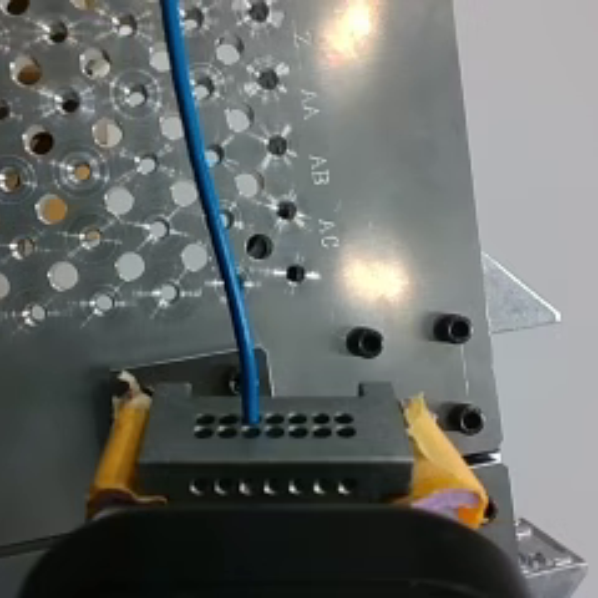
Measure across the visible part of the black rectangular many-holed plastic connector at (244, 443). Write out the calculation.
True span: about 4.0 cm
Edges: (143, 443), (409, 443)
Span in the image = 409 - 143 = 266 px
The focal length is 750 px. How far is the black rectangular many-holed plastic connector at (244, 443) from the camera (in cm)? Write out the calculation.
Depth = focal length * true span / span in the image = 750 * 4.0 / 266 = 11.3 cm
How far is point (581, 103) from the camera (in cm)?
28.3
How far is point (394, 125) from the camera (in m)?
0.24
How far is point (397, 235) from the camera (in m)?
0.24
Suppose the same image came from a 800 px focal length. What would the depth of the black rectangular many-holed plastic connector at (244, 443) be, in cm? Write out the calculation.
Depth = focal length * true span / span in the image = 800 * 4.0 / 266 = 12.0 cm
